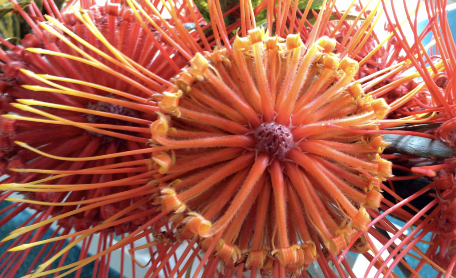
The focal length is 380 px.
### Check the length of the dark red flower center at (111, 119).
At its longest, the dark red flower center at (111, 119) measures roughly 0.016 metres.

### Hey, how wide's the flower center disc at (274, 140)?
Width-wise, the flower center disc at (274, 140) comes in at 0.010 metres.

